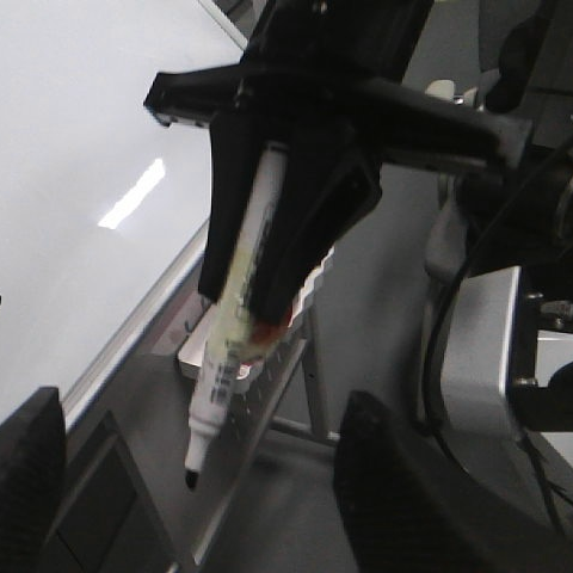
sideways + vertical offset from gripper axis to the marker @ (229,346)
right 11 mm and down 27 mm
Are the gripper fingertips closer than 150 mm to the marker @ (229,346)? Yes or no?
yes
